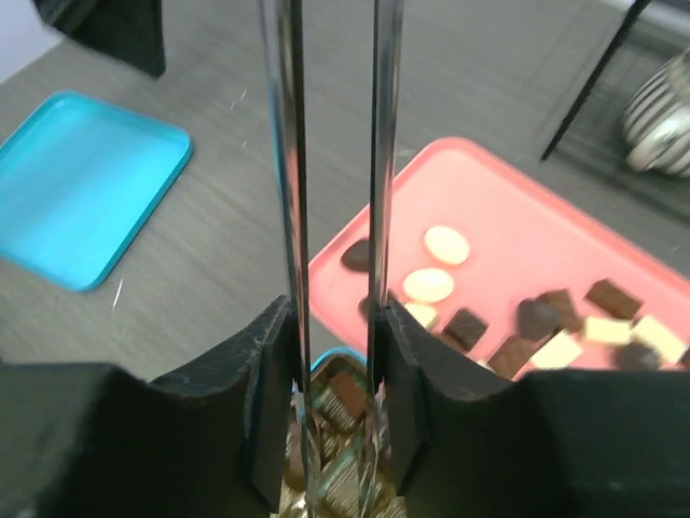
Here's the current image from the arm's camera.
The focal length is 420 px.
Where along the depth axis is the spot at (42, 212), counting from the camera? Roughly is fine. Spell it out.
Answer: forty-one centimetres
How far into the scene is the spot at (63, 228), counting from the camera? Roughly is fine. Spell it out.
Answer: forty centimetres
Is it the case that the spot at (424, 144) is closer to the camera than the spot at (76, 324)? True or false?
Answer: false
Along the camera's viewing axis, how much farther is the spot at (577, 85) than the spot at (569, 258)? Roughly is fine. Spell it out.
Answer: eight centimetres
